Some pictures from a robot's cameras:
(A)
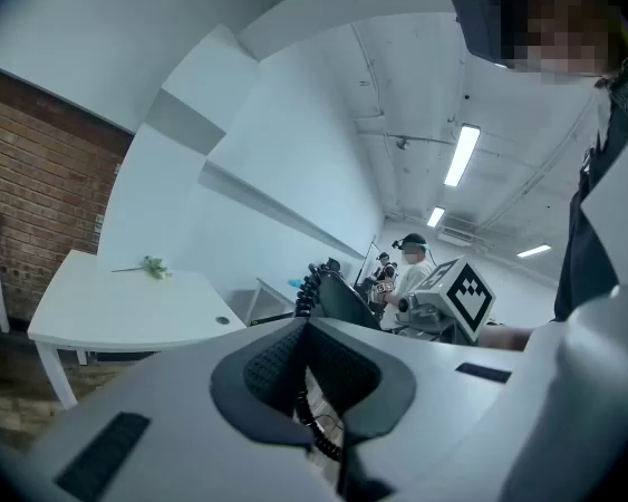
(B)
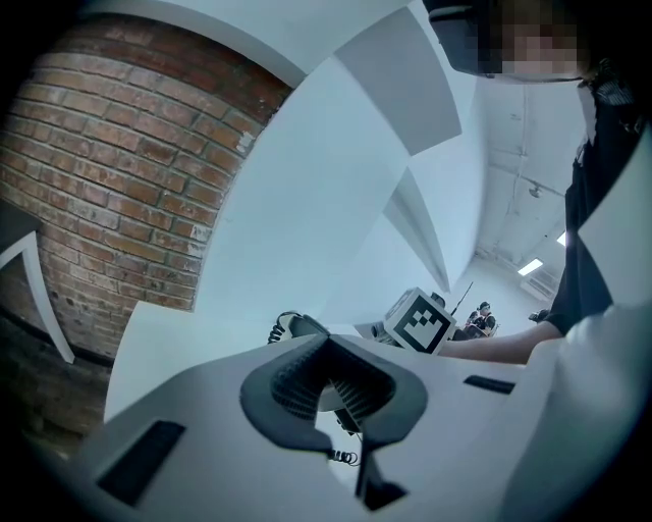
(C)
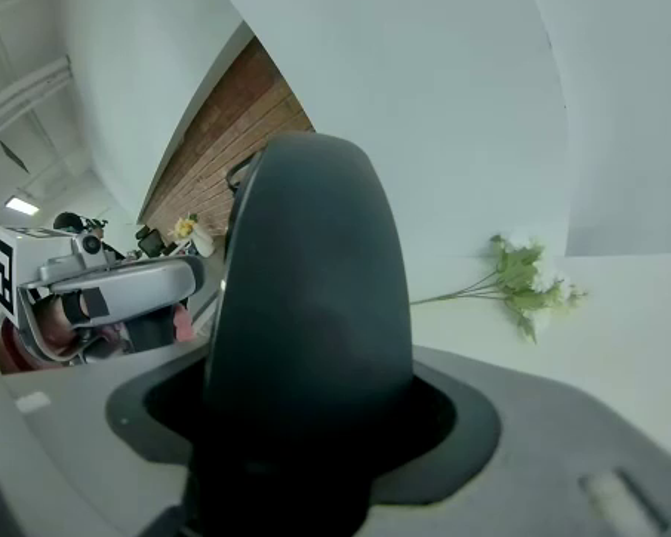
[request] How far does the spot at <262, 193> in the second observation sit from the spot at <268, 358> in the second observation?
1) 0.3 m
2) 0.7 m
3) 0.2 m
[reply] 1)
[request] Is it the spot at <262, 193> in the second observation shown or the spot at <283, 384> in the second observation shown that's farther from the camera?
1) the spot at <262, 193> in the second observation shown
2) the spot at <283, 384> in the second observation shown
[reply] 1)
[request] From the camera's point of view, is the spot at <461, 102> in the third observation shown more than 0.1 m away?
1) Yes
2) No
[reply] 1)
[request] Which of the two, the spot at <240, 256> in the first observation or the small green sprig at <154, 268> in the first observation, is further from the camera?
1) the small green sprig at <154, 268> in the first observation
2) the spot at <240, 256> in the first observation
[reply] 2)
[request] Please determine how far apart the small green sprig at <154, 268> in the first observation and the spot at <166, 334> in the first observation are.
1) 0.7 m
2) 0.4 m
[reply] 2)
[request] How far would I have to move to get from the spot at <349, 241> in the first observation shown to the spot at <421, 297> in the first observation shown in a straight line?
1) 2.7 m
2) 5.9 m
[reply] 1)
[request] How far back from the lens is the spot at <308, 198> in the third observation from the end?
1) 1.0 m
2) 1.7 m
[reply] 2)
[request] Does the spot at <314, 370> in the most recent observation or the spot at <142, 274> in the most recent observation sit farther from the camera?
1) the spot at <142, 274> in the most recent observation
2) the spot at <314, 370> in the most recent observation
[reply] 1)
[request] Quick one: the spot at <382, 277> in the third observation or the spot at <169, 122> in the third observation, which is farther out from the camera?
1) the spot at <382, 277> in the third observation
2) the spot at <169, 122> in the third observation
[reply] 2)
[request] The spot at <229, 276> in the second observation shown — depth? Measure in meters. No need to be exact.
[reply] 0.3 m
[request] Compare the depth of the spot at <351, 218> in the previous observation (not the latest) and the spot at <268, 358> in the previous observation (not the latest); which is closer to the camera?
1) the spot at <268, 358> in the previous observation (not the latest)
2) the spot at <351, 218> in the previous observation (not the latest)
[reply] 1)
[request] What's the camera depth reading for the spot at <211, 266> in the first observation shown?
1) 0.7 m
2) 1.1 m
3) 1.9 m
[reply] 2)
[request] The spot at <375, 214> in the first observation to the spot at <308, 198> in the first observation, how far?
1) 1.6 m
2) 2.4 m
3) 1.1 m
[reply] 2)
